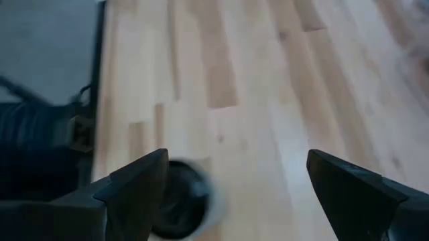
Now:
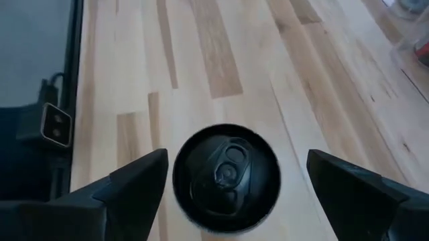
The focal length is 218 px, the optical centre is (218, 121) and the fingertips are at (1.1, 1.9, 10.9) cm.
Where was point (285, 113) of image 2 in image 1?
[276, 125]
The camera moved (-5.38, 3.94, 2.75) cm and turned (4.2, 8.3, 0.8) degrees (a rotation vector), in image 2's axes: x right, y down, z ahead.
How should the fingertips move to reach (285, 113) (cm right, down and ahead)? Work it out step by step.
In image 1: (276, 125)
Lens distortion: small
Without the rotation = (276, 125) rotated by (-4.2, -8.3, -0.8) degrees = (244, 140)
Disparity in x = 244 - 285 = -41 px
Pixels from centre = 244 - 218 = 26 px
Depth = (focal length * move right - pixels from centre * move ahead) / disparity = (218 * (-5.38) - 26 * 2.75) / (-41) = (-1172.84 - 71.5) / (-41) = -1244.34 / (-41) = 30.3 cm
Right of the camera = (x - centre x) * depth / focal length = (285 - 218) * 30.3 / 218 = 9.3 cm
Down from the camera = (y - centre y) * depth / focal length = (113 - 121) * 30.3 / 218 = -1.1 cm
From the fingertips = (right, down, depth) - fingertips = (9.3, -1.1, 30.3) - (1.1, 1.9, 10.9) = (8.2, -3.0, 19.4) cm
Would closing now pinch that exact spot? no
